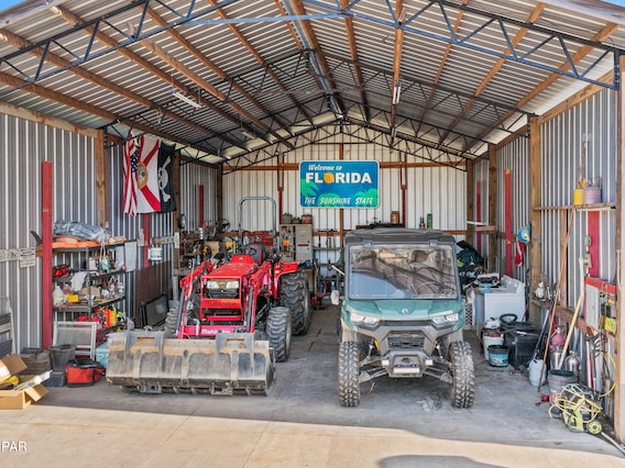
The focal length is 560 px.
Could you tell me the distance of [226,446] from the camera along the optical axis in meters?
5.06

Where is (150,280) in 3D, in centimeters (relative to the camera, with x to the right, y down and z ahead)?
(-336, 97, 1151)

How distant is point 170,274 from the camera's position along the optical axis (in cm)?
1274

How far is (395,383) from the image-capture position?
6.96 meters

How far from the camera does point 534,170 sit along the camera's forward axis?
879cm

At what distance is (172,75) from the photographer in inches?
339

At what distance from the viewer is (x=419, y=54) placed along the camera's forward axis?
8353 mm

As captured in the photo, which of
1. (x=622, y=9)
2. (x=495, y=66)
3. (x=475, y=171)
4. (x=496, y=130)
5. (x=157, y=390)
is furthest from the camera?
(x=475, y=171)

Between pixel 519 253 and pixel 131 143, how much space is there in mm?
7238

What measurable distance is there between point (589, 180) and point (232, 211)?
11.8 meters

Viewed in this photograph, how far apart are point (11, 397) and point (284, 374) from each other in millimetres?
3246

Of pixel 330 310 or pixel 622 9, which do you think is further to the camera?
pixel 330 310

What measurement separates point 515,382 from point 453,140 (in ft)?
28.0

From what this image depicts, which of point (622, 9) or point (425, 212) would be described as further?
point (425, 212)

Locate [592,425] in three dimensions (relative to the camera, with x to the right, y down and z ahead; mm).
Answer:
(2672, 1833, 5409)

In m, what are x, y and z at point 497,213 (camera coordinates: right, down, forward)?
(4.16, -0.46, 12.66)

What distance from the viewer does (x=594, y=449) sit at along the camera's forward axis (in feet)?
16.5

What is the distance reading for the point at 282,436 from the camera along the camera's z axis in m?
5.30

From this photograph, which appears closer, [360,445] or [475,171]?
[360,445]

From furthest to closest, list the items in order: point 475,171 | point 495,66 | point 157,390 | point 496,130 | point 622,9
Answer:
point 475,171 → point 496,130 → point 495,66 → point 157,390 → point 622,9

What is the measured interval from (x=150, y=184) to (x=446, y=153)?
29.2ft

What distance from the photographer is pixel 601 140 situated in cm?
631

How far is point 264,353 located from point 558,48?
4.79m
